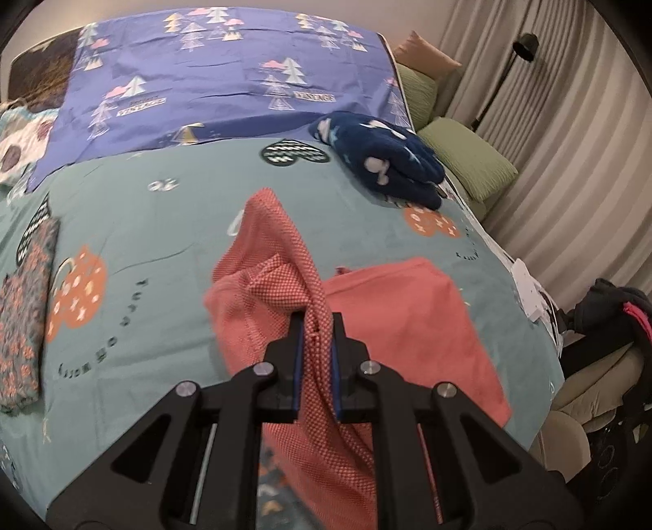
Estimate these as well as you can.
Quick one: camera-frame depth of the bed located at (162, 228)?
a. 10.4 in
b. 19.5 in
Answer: a
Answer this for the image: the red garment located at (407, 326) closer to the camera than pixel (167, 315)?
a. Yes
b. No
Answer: b
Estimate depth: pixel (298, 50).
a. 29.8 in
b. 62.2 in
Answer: a
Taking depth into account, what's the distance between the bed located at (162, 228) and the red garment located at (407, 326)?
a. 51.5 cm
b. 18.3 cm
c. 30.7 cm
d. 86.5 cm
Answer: c
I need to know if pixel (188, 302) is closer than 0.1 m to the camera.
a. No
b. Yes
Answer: a
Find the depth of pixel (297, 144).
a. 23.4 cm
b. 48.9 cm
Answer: b
